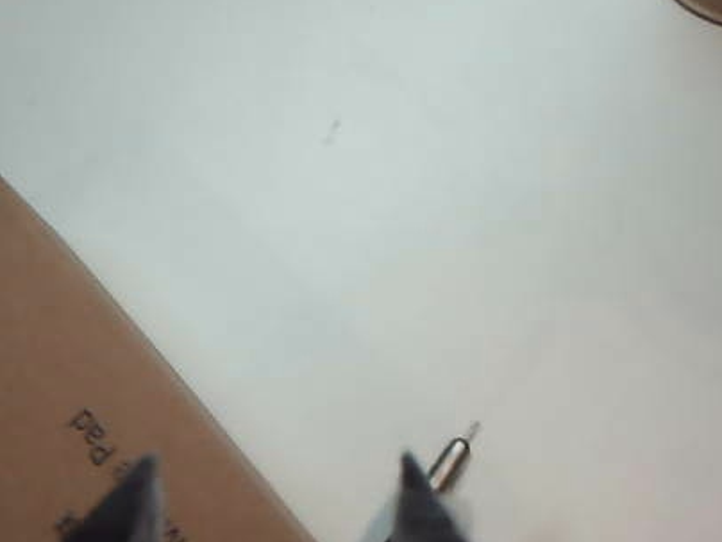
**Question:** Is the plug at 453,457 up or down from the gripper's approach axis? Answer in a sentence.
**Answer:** You'd move down.

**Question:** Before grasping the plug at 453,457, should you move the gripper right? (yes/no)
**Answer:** yes

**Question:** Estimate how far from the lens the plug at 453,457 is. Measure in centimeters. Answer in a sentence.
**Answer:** I'd estimate 28.8 cm.

